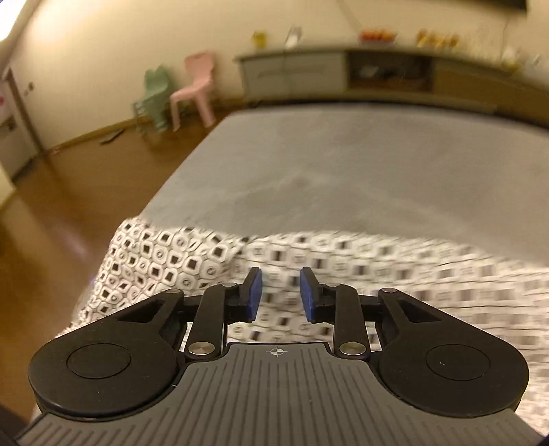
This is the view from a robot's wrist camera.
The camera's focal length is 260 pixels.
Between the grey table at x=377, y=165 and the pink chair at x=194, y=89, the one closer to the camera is the grey table.
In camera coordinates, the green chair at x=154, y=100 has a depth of 5.5 ft.
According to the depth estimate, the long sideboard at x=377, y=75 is 4.1 ft from the camera.
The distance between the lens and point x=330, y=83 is 4.1 ft.
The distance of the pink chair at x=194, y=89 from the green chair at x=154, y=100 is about 1.3 ft.
